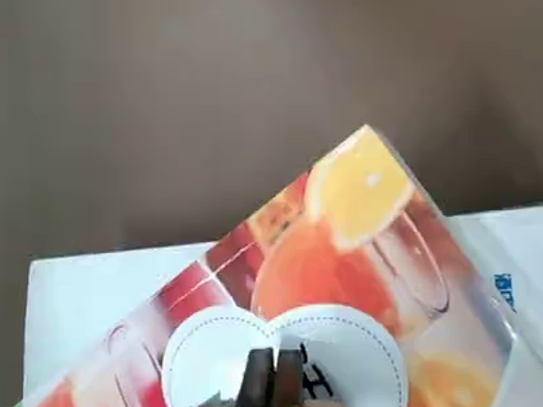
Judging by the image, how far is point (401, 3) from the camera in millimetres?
219

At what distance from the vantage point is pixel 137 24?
11.47 inches

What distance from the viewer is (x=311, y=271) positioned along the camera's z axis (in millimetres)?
158

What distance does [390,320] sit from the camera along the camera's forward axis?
14.5 centimetres

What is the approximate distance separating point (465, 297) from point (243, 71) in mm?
161

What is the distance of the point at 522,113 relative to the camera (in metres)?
0.19

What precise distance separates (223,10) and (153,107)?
62 millimetres

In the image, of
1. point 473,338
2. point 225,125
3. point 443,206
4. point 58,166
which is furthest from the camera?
point 58,166

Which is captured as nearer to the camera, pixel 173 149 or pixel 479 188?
pixel 479 188

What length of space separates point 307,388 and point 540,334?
6.7 cm

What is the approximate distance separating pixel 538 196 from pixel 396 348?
87 mm

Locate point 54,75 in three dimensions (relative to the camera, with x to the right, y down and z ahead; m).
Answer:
(-0.130, -0.077, 0.319)

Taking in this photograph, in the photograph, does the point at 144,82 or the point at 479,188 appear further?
the point at 144,82

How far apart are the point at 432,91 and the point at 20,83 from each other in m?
0.26

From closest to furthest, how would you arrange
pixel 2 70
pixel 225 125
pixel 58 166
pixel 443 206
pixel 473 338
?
pixel 473 338 → pixel 443 206 → pixel 225 125 → pixel 58 166 → pixel 2 70

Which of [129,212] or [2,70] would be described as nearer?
[129,212]

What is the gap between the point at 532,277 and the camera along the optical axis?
13.9cm

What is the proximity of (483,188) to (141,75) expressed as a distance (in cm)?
18.8

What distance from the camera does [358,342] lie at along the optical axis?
0.15 m

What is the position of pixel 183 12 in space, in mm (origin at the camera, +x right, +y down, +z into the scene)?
(-47, -101, 276)

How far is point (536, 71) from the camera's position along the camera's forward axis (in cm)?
19.0

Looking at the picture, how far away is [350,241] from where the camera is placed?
0.504ft

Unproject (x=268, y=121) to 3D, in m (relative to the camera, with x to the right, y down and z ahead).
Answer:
(-0.001, -0.039, 0.243)
